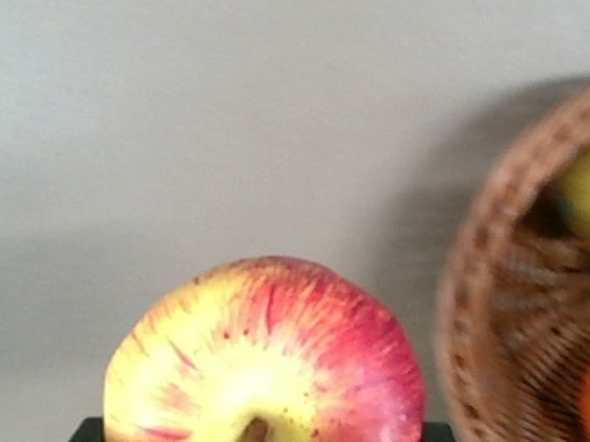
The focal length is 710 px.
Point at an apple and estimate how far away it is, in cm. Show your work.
Location: (264, 393)
Endpoints: (104, 426), (421, 426)
Size in the image = 421 - 104 = 317 px
Real size ~ 6.3 cm
Depth = focal length * real size / size in the image = 710 * 6.3 / 317 = 14.1 cm
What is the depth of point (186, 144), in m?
0.370
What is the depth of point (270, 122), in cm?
36.8
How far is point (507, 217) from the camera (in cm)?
31.0
